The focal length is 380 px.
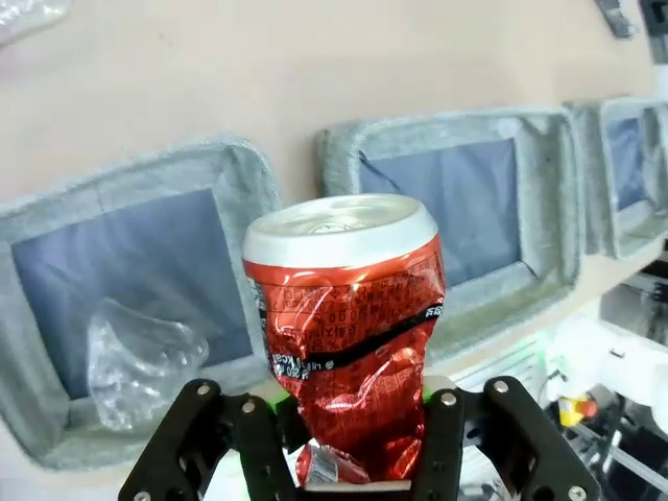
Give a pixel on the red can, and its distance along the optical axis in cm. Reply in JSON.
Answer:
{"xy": [344, 303], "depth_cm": 9.6}

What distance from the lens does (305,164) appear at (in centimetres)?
33.6

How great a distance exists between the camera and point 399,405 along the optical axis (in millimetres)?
108

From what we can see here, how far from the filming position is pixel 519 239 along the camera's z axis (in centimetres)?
43.5

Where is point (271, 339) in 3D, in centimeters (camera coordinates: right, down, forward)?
(-1.8, 2.4, 10.5)

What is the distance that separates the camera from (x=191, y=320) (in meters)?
0.324

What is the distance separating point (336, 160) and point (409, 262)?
198 millimetres

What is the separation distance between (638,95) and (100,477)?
1.028 m

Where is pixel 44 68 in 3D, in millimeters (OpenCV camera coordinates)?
(-262, -169, 234)

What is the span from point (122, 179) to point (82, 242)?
0.220ft

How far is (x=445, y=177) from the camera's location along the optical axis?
38.2cm

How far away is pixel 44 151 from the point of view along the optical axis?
25.3cm

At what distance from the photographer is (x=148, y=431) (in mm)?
281

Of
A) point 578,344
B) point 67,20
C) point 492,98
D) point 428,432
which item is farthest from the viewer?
point 578,344

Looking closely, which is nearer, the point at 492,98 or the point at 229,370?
the point at 229,370

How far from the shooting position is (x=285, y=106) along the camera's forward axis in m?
0.320

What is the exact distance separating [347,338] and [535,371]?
801mm

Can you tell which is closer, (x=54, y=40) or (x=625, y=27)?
(x=54, y=40)
